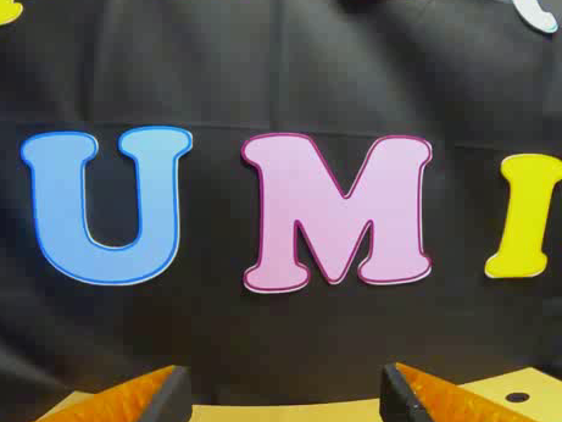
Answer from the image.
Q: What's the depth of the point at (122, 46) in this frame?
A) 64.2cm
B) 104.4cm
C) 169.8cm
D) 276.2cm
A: A
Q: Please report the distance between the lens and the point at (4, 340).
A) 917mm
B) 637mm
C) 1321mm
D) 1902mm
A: B
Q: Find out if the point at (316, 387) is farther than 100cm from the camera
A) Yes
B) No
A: B
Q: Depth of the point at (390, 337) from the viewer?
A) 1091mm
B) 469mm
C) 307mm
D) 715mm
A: D
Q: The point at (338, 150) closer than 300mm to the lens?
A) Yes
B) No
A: B
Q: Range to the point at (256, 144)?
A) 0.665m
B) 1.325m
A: A
